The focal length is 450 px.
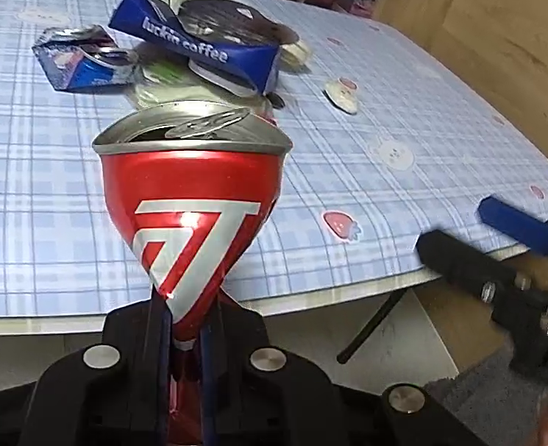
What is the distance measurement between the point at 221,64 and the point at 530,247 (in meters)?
0.260

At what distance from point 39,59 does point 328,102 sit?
0.302m

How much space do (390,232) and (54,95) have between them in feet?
0.951

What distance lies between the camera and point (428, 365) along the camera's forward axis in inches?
37.03

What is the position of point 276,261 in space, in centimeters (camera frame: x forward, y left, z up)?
(29.1, -0.2, -2.5)

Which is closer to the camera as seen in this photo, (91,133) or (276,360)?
(276,360)

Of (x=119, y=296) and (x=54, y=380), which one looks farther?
(x=119, y=296)

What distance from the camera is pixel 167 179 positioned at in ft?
0.323

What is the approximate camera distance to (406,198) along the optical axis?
1.292 ft

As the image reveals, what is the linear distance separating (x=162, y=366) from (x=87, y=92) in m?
0.319

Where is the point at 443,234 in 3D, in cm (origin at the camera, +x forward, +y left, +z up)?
(17.6, -6.9, -0.6)

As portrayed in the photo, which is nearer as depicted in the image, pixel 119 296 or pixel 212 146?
pixel 212 146

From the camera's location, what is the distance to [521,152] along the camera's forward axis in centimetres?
61.9

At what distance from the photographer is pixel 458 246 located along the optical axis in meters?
0.170

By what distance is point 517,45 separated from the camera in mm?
774

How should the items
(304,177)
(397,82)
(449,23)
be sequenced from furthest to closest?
1. (449,23)
2. (397,82)
3. (304,177)

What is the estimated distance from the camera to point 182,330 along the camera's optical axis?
96 mm

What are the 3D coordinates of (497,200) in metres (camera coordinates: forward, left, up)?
(0.250, -0.136, 0.008)

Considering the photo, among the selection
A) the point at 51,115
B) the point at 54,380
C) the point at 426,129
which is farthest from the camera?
the point at 426,129

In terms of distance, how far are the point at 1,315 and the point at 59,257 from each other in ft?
0.151

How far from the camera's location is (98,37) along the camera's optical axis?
0.380 meters

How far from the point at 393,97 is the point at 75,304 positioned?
0.483 metres

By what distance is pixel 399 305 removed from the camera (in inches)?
40.94
